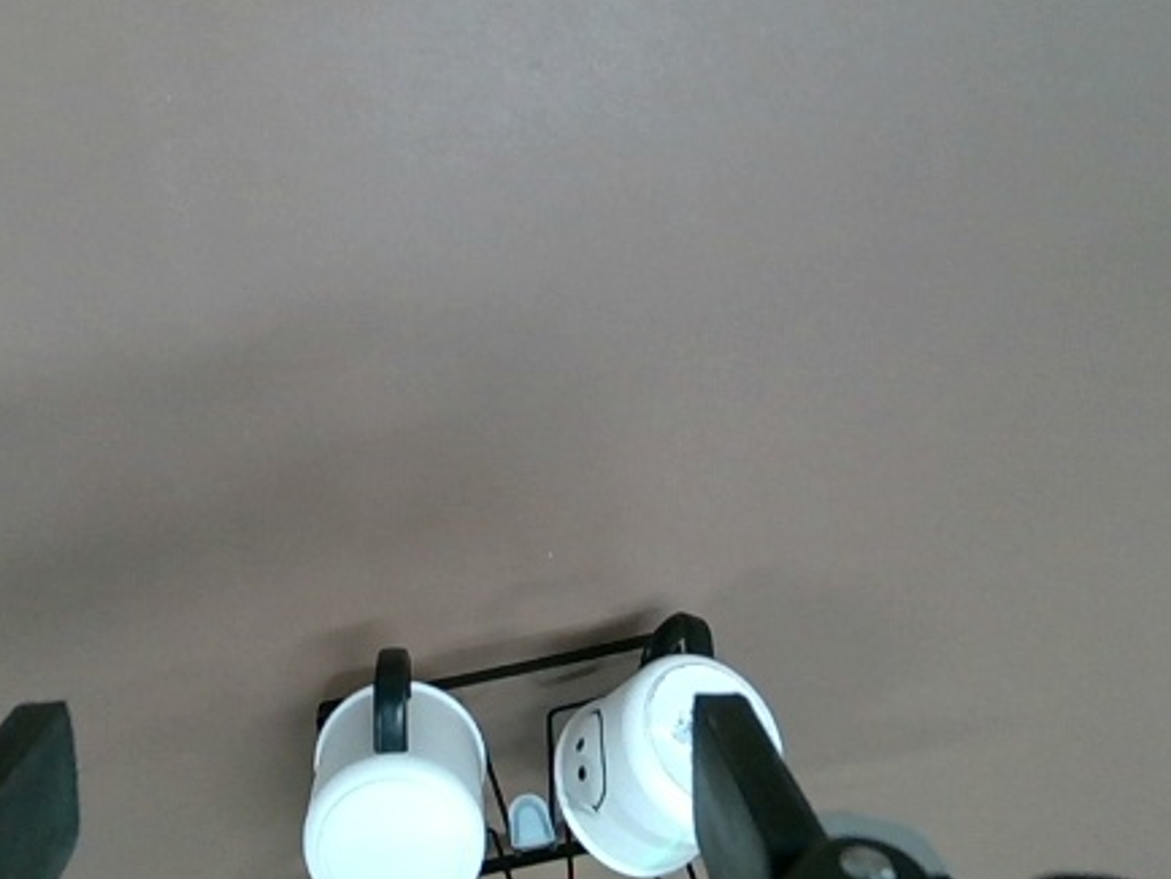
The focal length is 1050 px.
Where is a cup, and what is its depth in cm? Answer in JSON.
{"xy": [398, 796], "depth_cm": 48.5}
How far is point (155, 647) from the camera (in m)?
0.62
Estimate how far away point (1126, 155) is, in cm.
59.6
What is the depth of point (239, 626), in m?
0.62
